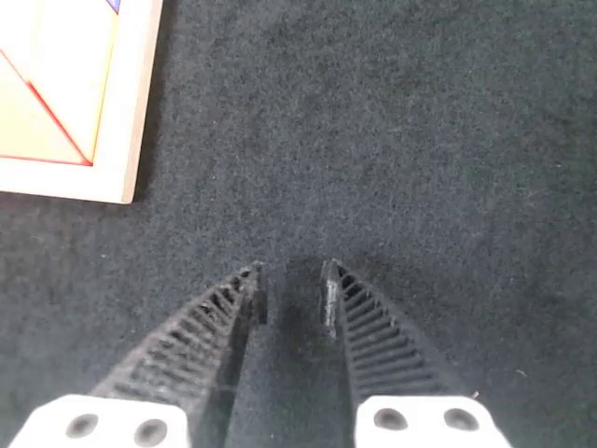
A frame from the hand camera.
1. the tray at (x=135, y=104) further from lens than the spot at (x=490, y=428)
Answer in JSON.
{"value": true}
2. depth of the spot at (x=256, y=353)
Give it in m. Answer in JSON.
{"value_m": 0.132}
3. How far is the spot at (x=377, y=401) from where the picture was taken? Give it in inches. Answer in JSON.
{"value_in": 3.2}
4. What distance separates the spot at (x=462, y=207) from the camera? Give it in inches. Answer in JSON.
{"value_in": 5.2}
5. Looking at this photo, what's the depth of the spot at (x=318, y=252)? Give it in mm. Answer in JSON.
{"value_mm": 133}
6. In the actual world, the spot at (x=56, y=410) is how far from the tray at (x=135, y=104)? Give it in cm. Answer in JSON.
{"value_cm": 9.2}
